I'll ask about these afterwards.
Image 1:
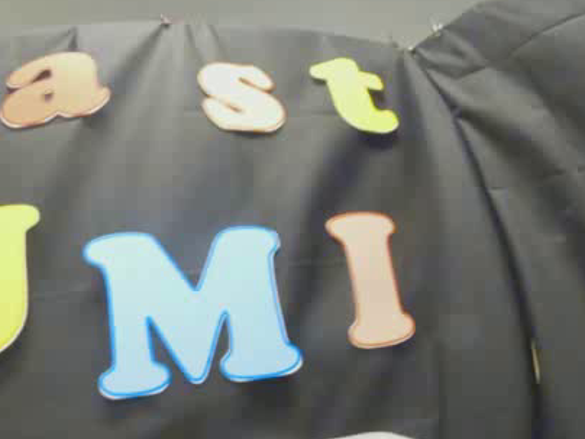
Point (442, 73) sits one hundred forty-five centimetres from the camera.
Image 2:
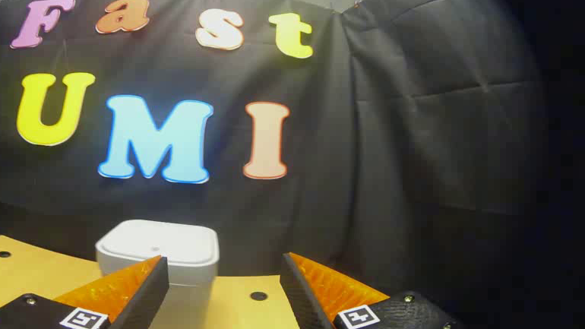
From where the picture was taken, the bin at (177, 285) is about thirty-one centimetres away.
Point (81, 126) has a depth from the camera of fifty-four centimetres.
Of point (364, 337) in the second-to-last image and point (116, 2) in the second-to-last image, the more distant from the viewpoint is point (116, 2) in the second-to-last image.
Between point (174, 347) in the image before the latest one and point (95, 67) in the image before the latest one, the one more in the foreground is point (174, 347) in the image before the latest one.
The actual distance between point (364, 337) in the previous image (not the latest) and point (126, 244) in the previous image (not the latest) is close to fifty-five centimetres.
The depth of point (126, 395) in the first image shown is seventy-four centimetres.
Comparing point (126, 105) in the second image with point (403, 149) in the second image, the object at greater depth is point (403, 149) in the second image.
